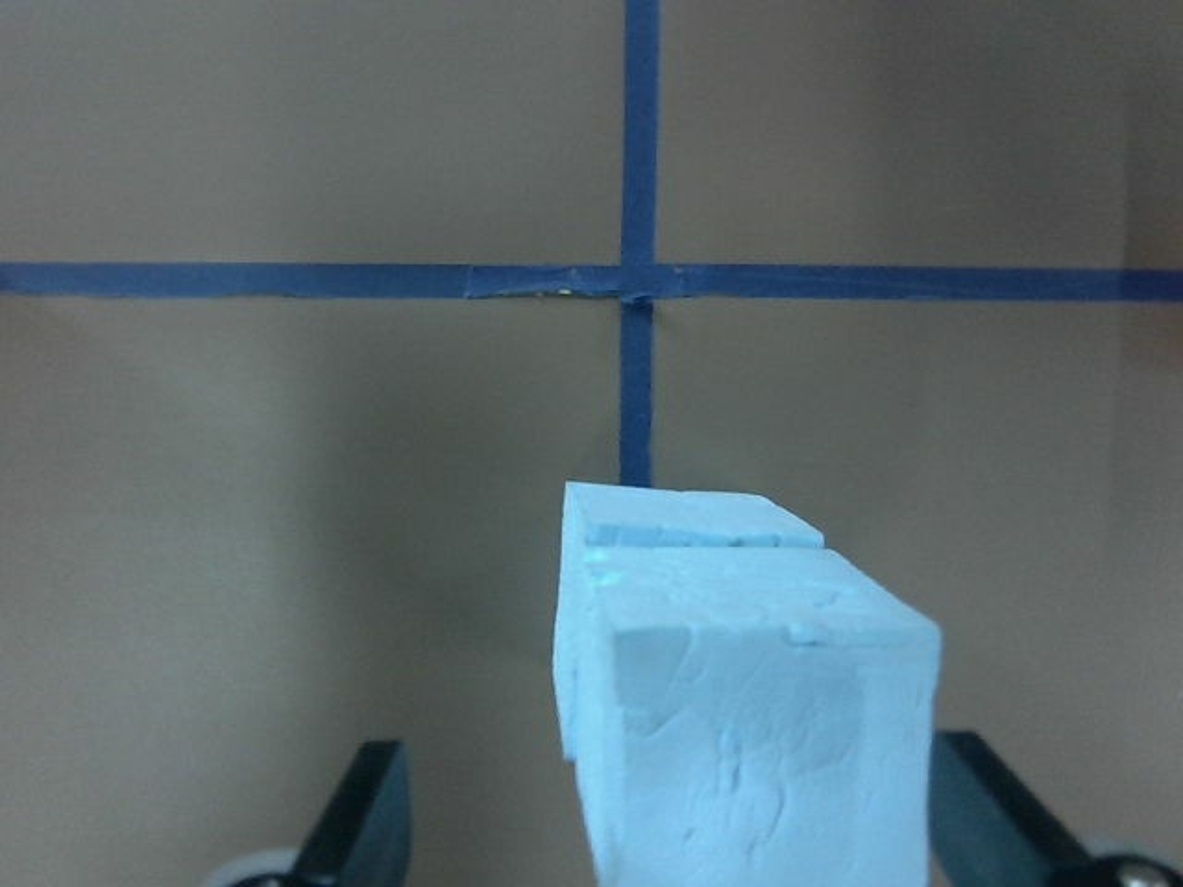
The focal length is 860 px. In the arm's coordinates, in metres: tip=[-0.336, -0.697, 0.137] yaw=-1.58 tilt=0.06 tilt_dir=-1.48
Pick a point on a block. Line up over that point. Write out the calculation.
Block: pixel (758, 682)
Going straight down, the gripper lands at: (663, 754)
Gap right in the picture ≈ 0.015 m
Gap up in the picture ≈ 0.018 m
Picture right, in the arm's axes = (cos(yaw), sin(yaw)) = (cos(-1.58), sin(-1.58)) = (-0.009, -1.000)
Picture up, in the arm's axes = (-sin(yaw), cos(yaw)) = (1.000, -0.009)
Move = gap right · picture right + gap up · picture up = 0.015 · (-0.009, -1.000) + 0.018 · (1.000, -0.009) = (0.018, -0.015) m
Target = tip + move = (-0.336, -0.697) + (0.018, -0.015) = (-0.318, -0.712) m
Length of the move = √(0.018² + (-0.015)²) = 0.023 m
Lined up to begin with (within 0.02 m)? 0.023 ≥ 0.02, so no
